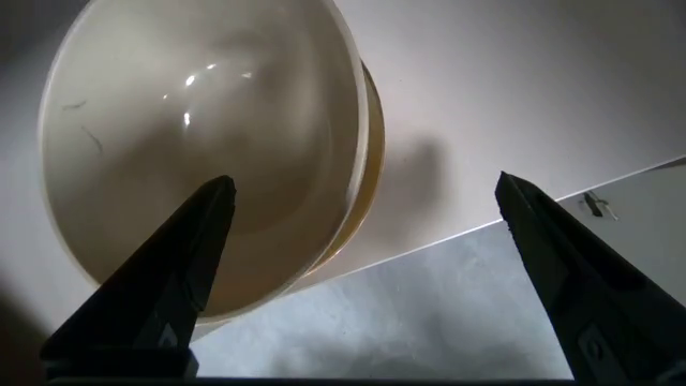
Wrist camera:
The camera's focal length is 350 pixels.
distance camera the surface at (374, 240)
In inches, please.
7.7in
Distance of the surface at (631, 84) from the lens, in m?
0.163m
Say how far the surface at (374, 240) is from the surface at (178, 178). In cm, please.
11.3cm
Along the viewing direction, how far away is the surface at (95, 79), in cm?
15.8cm
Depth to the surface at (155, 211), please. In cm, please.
18.5cm
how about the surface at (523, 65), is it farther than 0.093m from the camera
yes
